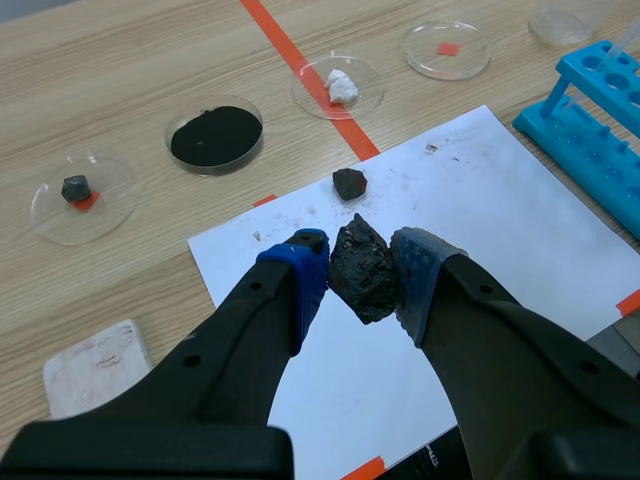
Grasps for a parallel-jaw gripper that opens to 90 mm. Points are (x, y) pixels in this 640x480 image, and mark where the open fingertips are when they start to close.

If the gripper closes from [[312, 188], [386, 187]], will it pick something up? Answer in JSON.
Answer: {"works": true}

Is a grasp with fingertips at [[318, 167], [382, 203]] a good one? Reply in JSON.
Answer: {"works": true}

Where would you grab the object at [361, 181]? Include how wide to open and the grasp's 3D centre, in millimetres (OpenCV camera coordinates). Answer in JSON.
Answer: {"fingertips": [[319, 189], [379, 182]], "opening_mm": 51, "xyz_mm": [21, -50, 326]}

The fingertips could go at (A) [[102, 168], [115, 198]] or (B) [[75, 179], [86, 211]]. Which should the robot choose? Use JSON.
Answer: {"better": "B", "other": "misses"}

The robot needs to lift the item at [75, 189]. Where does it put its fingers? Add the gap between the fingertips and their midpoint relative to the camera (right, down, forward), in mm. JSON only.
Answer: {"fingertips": [[69, 170], [93, 220]], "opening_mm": 63, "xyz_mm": [-202, -44, 326]}

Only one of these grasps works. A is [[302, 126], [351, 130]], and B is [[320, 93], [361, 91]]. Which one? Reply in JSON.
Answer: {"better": "B", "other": "misses"}

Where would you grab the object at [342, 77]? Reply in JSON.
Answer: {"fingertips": [[338, 116], [344, 67]]}

